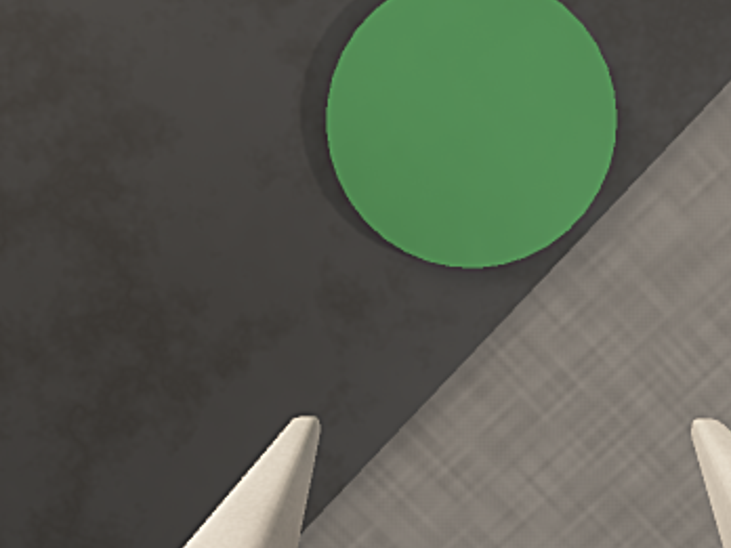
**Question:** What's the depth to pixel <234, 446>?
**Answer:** 27.4 cm

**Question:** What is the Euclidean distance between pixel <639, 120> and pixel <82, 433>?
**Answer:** 20.2 cm

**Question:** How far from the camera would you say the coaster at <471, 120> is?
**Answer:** 25.4 cm

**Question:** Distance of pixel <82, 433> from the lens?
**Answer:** 27.5 cm

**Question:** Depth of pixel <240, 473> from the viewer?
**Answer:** 27.5 cm

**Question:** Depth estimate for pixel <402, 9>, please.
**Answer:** 25.0 cm

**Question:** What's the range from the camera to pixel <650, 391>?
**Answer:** 27.0 cm

